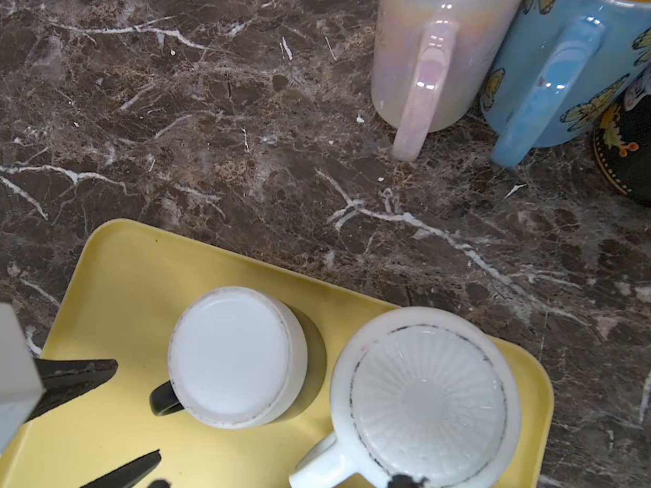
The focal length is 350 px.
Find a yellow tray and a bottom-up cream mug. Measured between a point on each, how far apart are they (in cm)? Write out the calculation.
Yellow tray: at (142, 272), depth ≈ 31.4 cm
Bottom-up cream mug: at (424, 386), depth ≈ 17.6 cm
Difference in the image plane ≈ 20.3 cm
Depth difference = 31.4 − 17.6 = 13.8 cm
Total distance = √(difference in the image plane² + depth difference²) = √(20.3² + 13.8²) = 24.5 cm
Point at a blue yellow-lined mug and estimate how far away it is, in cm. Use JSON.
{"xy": [589, 32], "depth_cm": 18.3}
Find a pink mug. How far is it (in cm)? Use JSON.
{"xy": [441, 22], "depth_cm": 19.9}
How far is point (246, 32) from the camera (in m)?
0.35
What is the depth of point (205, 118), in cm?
34.0
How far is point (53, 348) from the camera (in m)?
0.31
